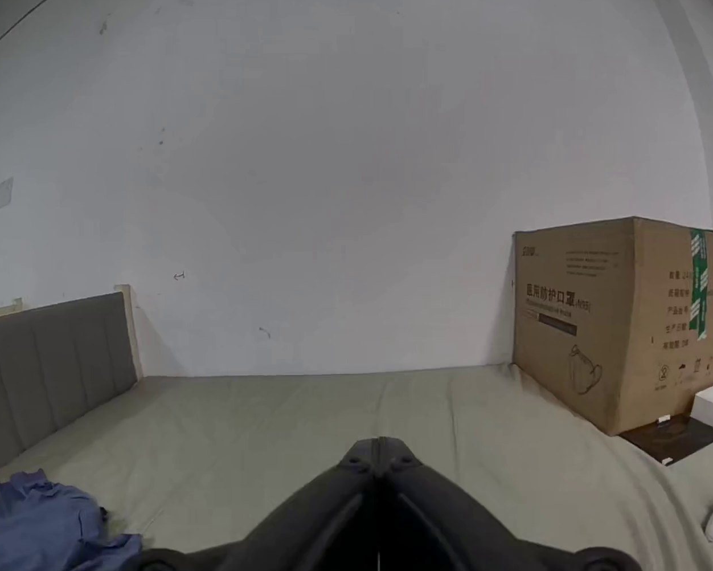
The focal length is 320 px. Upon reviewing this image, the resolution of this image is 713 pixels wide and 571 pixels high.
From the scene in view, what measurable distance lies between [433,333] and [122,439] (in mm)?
1040

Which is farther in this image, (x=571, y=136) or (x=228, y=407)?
(x=571, y=136)

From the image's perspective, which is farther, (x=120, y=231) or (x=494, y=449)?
(x=120, y=231)

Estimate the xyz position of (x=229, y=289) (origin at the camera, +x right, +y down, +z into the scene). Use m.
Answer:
(-0.464, 0.011, 1.131)

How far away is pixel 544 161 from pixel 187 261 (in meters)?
1.41

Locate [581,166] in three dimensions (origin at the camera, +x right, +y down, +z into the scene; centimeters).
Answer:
(89.4, -50.0, 104.7)

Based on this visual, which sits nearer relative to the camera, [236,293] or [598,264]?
[598,264]

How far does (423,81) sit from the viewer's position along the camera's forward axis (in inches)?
41.14

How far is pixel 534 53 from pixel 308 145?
1.03m

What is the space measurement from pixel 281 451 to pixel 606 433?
0.75 metres

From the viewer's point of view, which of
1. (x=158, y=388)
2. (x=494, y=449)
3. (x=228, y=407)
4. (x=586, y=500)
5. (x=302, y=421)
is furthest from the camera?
(x=158, y=388)

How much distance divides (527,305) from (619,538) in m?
0.84

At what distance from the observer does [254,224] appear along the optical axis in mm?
1111

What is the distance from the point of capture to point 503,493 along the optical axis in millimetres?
434

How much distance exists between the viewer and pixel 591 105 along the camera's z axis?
1007mm

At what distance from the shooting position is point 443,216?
109.6 cm

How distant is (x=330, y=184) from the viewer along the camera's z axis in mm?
1095

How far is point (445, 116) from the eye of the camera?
1057mm

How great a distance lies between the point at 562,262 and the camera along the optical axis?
79.3 centimetres

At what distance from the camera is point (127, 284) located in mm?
1129

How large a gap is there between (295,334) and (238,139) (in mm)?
755

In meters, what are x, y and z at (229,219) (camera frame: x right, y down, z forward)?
(-0.462, -0.244, 1.110)

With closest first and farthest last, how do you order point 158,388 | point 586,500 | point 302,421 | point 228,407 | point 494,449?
point 586,500, point 494,449, point 302,421, point 228,407, point 158,388
